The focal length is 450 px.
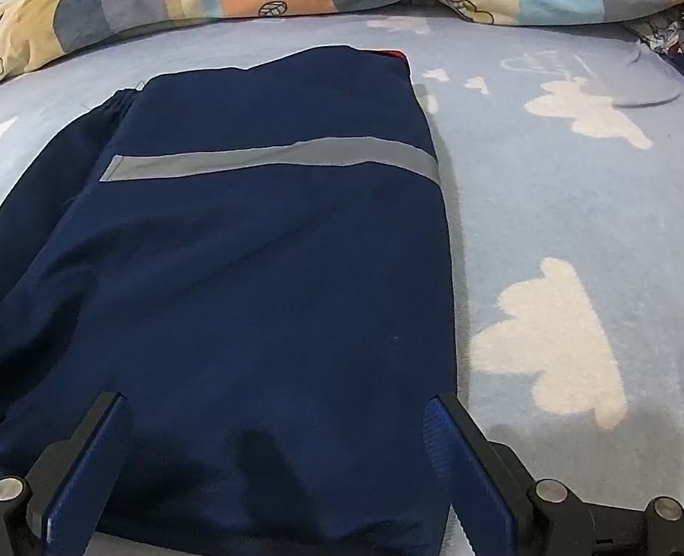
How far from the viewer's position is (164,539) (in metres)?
0.15

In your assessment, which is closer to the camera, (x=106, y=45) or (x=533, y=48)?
(x=533, y=48)

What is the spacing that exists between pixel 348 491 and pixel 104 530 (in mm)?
112

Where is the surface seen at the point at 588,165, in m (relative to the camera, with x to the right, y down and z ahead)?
(0.197, -0.086, 0.310)

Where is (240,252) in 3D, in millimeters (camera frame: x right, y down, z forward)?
(-49, -13, 216)

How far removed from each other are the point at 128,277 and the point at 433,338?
6.09 inches

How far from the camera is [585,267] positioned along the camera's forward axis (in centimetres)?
24.4

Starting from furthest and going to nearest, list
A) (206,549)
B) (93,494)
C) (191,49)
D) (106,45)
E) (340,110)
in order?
(106,45)
(191,49)
(340,110)
(206,549)
(93,494)

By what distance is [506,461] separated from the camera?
85mm

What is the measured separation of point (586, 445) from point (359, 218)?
15.7 centimetres

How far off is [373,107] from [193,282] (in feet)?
0.54

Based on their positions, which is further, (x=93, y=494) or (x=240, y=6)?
(x=240, y=6)

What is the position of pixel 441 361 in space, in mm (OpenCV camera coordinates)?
(42, 34, 185)

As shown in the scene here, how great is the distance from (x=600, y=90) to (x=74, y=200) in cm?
50.0

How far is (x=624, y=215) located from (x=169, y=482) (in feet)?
1.03

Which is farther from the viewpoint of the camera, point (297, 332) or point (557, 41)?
point (557, 41)

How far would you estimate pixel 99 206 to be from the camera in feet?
0.77

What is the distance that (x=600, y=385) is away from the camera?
197mm

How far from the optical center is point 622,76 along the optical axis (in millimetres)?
428

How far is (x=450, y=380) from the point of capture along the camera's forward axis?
0.18 meters

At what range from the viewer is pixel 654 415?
0.18m

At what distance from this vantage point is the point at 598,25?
0.55 metres

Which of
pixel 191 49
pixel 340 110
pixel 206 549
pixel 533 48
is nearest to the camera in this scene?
pixel 206 549
